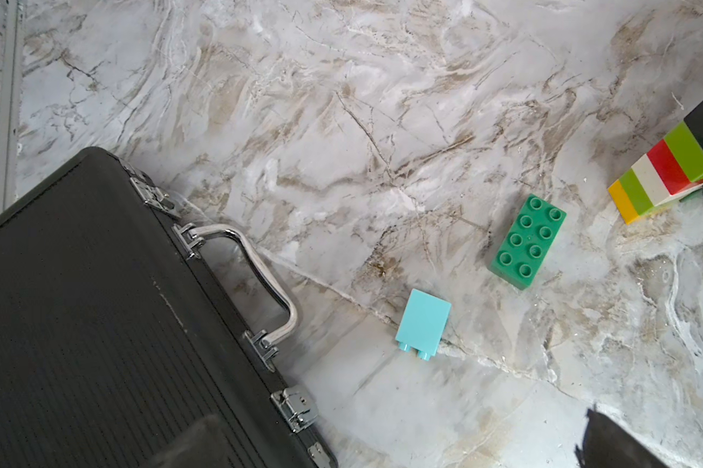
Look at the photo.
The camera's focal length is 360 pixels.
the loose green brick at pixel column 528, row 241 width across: 3.2cm
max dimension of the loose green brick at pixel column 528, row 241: 6.8cm
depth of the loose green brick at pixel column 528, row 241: 27.9cm
